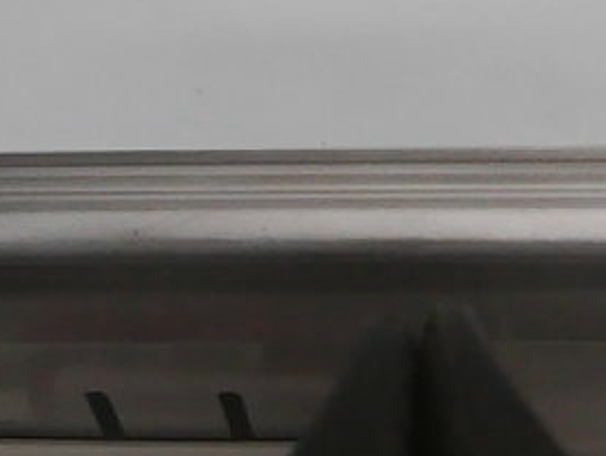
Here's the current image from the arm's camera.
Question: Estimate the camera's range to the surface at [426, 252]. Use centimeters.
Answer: 19.7 centimeters

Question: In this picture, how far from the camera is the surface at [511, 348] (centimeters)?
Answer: 27.0 centimeters

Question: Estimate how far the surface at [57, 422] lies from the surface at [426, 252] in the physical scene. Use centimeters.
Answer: 18.5 centimeters

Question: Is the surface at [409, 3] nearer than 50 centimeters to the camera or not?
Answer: Yes

